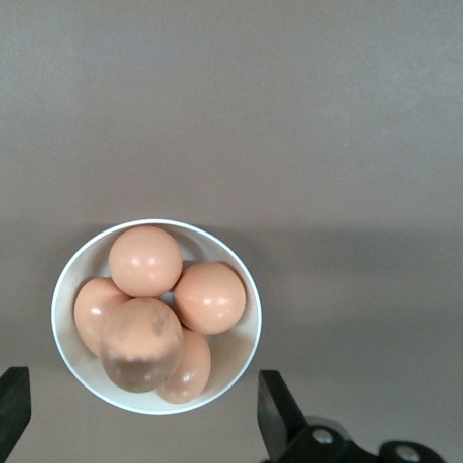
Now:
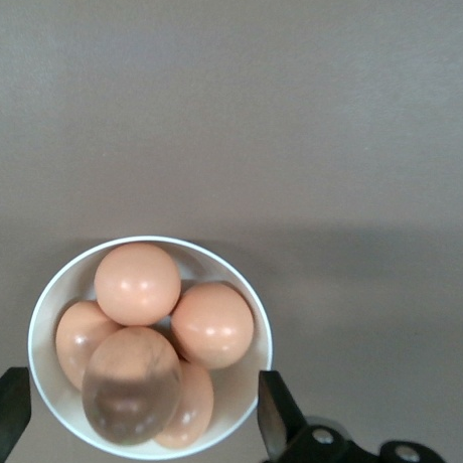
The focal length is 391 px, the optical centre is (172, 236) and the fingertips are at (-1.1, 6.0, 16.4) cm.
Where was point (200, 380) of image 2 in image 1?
[199, 344]
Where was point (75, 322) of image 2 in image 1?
[91, 296]
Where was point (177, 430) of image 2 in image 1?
[179, 387]
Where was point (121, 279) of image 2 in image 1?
[131, 256]
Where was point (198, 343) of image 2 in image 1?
[197, 311]
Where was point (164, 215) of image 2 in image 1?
[169, 204]
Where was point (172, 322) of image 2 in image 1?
[175, 295]
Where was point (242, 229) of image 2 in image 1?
[237, 217]
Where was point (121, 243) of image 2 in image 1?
[131, 225]
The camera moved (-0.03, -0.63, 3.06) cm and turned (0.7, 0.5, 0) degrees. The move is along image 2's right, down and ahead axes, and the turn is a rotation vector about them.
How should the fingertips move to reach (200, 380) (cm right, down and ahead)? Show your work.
Same point in image 1: (199, 344)
Lens distortion: small
With the camera's turn undone = (199, 344) rotated by (-0.7, -0.5, 0) degrees = (196, 349)
Disparity in y = 349 - 380 = -31 px
Pixels from centre = 349 - 236 = 113 px
Depth = (focal length * move down - pixels from centre * move ahead) / disparity = (391 * (-0.63) - 113 * 3.06) / (-31) = (-246.33 - 345.78) / (-31) = -592.11 / (-31) = 19.1 cm
Right of the camera = (x - centre x) * depth / focal length = (200 - 172) * 19.1 / 391 = 1.4 cm
Down from the camera = (y - centre y) * depth / focal length = (380 - 236) * 19.1 / 391 = 7.0 cm
From the fingertips = (right, down, depth) - fingertips = (1.4, 7.0, 19.1) - (-1.1, 6.0, 16.4) = (2.5, 1.0, 2.7) cm
Between the fingers? no
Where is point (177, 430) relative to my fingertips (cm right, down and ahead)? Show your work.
Same point in image 1: (179, 387)
Lens distortion: small
With the camera's turn undone = (179, 387) rotated by (-0.7, -0.5, 0) degrees = (176, 392)
Disparity in y = 392 - 430 = -38 px
Pixels from centre = 392 - 236 = 156 px
Depth = (focal length * move down - pixels from centre * move ahead) / disparity = (391 * (-0.63) - 156 * 3.06) / (-38) = (-246.33 - 477.36) / (-38) = -723.69 / (-38) = 19.0 cm
Right of the camera = (x - centre x) * depth / focal length = (177 - 172) * 19.0 / 391 = 0.2 cm
Down from the camera = (y - centre y) * depth / focal length = (430 - 236) * 19.0 / 391 = 9.4 cm
From the fingertips = (right, down, depth) - fingertips = (0.2, 9.4, 19.0) - (-1.1, 6.0, 16.4) = (1.3, 3.4, 2.6) cm
Between the fingers? no
